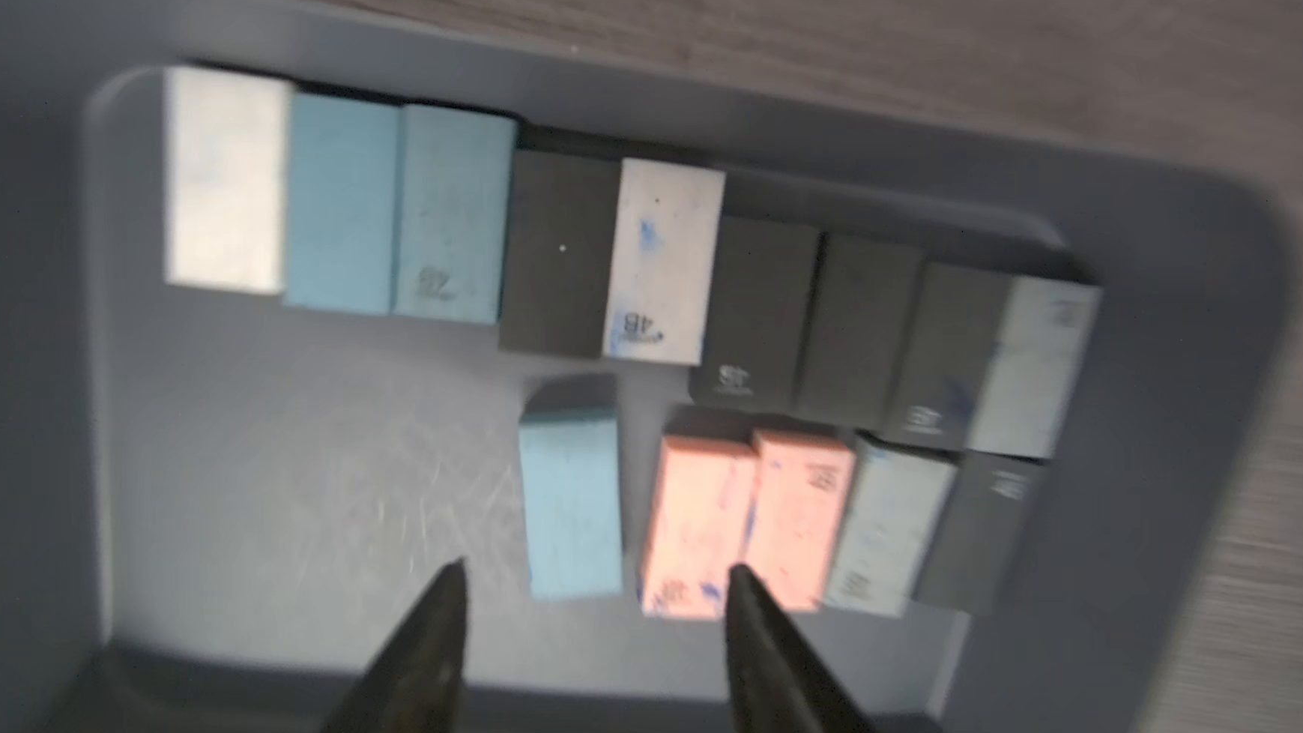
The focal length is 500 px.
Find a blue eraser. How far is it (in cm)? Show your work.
Position in the image: (572, 508)
Edge pixels: (567, 413), (574, 596)
Size in the image = sqrt((574 - 567)^2 + (596 - 413)^2) = 183 px
Actual size: about 4.6 cm
Distance from the camera = focal length * actual size / size in the image = 500 * 4.6 / 183 = 12.6 cm
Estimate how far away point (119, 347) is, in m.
0.131
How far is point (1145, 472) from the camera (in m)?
0.120
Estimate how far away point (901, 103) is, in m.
0.129
